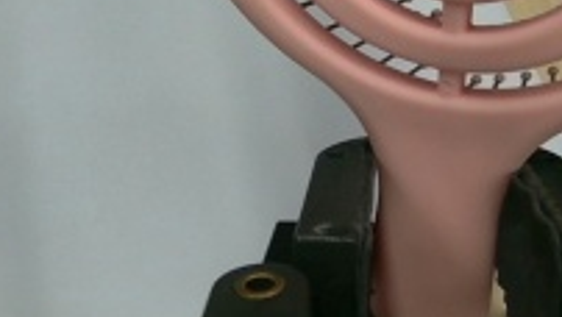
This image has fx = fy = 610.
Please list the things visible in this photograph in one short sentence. The photograph shows a pink vented hairbrush, a black gripper and a pale grey background surface.
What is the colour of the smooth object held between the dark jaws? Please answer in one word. Pink
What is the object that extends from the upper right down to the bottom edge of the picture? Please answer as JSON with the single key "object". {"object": "hairbrush"}
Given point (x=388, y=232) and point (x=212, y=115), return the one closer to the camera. point (x=388, y=232)
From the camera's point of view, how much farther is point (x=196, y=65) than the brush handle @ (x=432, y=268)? 246 mm
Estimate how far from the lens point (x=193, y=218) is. 299 mm
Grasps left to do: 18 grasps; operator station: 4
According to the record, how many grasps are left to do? 18 grasps
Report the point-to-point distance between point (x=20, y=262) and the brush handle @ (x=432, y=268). 225 mm
